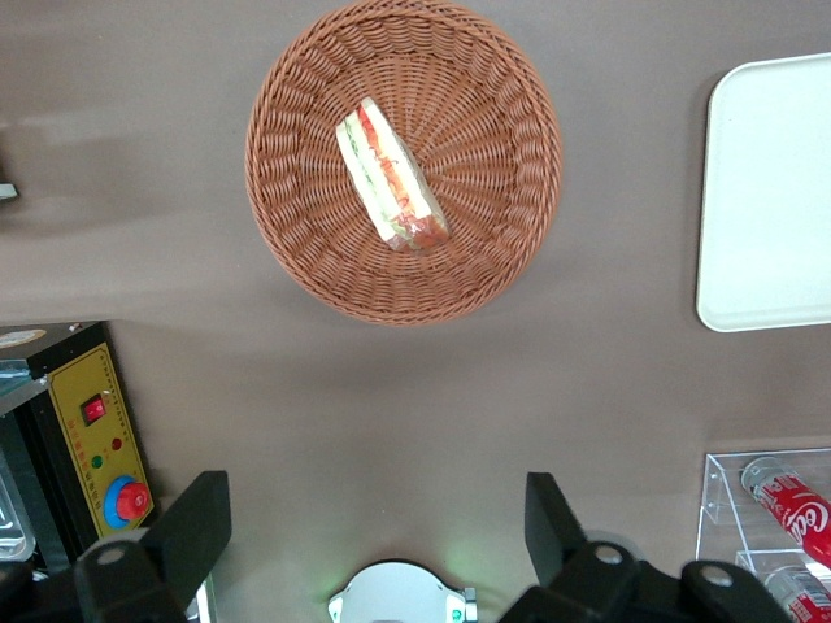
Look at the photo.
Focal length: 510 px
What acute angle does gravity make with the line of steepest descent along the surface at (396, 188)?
Roughly 47 degrees
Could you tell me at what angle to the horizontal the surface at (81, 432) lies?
Roughly 88 degrees
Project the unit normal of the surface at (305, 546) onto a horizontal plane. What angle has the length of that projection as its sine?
Roughly 0 degrees
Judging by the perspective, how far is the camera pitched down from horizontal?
Roughly 72 degrees
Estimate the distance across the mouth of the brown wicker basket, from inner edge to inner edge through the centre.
Roughly 27.4 cm
